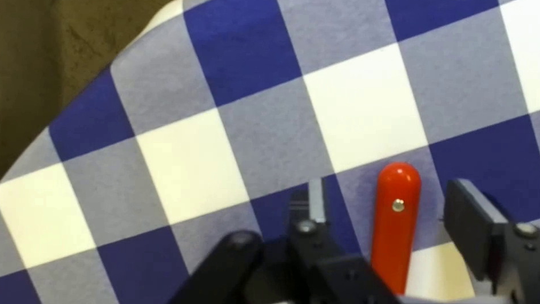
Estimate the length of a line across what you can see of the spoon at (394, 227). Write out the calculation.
True size: about 1.7 cm
Edge pixels: (373, 226), (415, 229)
Size in pixels = sqrt((415 - 373)^2 + (229 - 226)^2) = 42 px
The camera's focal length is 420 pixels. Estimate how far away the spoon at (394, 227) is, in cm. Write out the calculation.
Distance = focal length * true size / size in pixels = 420 * 1.7 / 42 = 17.0 cm
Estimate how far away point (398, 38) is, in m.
0.168
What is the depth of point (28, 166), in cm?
19.9
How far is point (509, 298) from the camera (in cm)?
9.6
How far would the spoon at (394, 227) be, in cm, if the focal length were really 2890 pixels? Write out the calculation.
Distance = focal length * true size / size in pixels = 2890 * 1.7 / 42 = 117.0 cm
